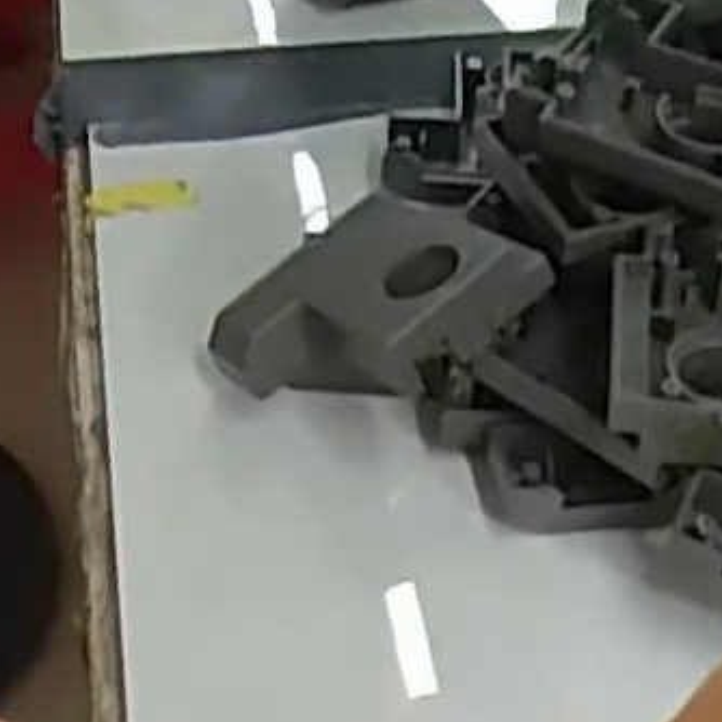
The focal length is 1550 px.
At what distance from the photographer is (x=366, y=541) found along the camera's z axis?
1.536 ft

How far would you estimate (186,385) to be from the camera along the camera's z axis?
0.50 metres

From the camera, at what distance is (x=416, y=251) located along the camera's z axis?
1.516 ft

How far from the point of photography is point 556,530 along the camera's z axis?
45.0 cm

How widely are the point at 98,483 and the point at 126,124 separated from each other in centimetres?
17.3

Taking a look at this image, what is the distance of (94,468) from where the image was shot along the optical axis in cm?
48.0

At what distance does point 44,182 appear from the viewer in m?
1.68

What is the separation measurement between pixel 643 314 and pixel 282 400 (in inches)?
4.56

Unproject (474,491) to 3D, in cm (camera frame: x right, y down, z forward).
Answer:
(3.4, 3.8, 46.7)

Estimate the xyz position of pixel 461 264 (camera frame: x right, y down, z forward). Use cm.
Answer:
(2.9, -2.8, 44.9)

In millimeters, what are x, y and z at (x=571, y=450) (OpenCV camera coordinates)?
(59, 25, 441)

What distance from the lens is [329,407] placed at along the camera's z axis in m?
0.49

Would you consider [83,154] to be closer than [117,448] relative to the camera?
No

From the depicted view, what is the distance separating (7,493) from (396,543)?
110.0cm

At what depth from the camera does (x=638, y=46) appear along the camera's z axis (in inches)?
20.01

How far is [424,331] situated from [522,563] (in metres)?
0.07

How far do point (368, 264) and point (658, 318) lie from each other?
87 mm

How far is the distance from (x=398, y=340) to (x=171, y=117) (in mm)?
201

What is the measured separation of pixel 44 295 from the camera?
1.74 m
